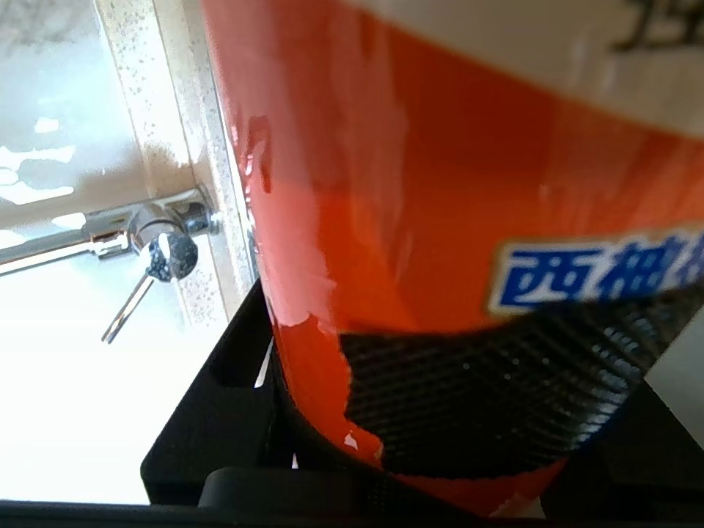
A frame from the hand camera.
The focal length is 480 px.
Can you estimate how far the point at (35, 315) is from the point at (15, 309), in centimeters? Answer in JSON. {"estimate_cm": 1.8}
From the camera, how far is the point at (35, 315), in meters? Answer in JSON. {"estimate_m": 0.483}
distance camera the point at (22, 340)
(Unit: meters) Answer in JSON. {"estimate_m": 0.488}
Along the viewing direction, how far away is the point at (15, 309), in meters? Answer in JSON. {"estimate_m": 0.472}
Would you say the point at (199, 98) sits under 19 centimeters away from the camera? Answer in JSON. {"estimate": false}
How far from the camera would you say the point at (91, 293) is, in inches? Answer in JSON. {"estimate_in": 19.7}
